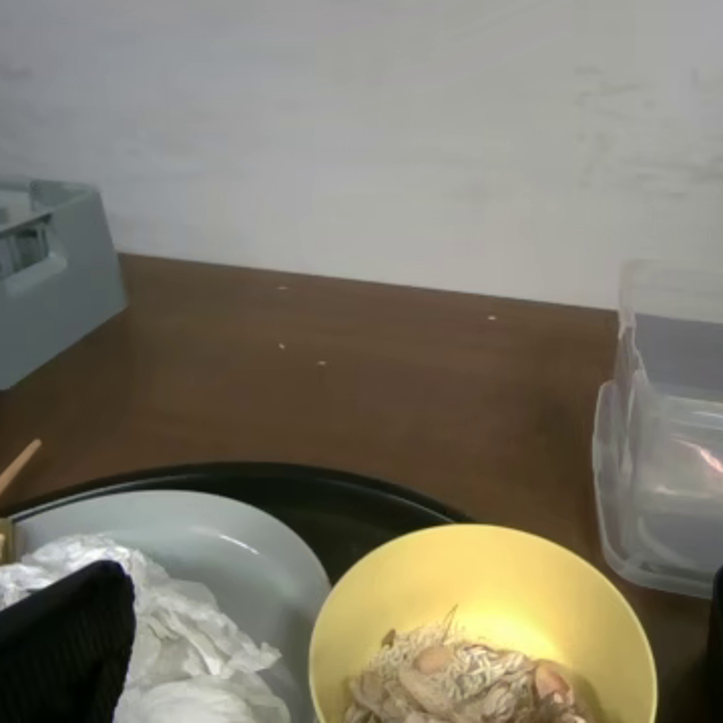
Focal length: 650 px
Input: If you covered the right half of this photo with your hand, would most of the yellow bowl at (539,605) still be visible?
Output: no
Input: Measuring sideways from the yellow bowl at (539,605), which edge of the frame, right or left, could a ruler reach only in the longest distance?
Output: left
